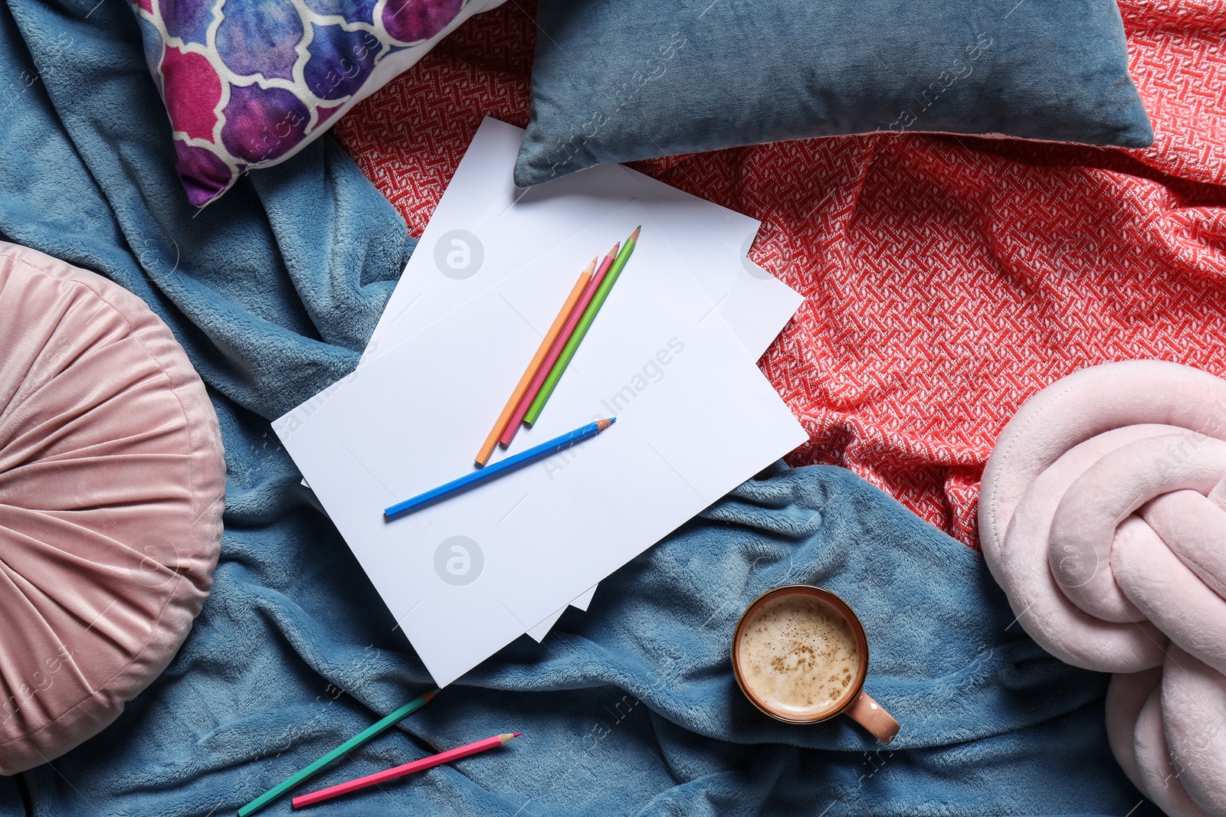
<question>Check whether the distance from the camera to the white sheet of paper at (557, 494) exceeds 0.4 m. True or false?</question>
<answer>True</answer>
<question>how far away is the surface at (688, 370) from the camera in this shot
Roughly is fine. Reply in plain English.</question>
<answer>In camera coordinates, the surface at (688, 370) has a depth of 0.79 m.</answer>
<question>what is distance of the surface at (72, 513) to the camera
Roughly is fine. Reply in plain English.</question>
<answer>The surface at (72, 513) sits 0.72 m from the camera.</answer>
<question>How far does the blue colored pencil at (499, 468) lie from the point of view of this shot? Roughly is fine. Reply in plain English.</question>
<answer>From the viewpoint of this photo, the blue colored pencil at (499, 468) is 0.77 m away.</answer>
